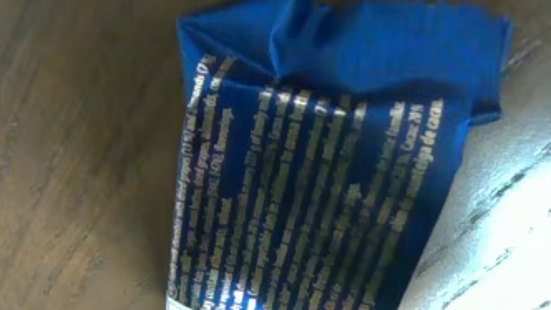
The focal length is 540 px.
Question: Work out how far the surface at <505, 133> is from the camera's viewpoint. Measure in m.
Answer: 0.074 metres from the camera.

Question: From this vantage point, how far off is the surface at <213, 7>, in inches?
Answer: That's 2.9 inches.

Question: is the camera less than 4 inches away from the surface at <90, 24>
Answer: Yes

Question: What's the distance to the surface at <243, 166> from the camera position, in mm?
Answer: Close to 65 millimetres.

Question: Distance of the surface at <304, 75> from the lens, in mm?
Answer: Roughly 64 millimetres from the viewpoint.

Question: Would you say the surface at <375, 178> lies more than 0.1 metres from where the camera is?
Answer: No

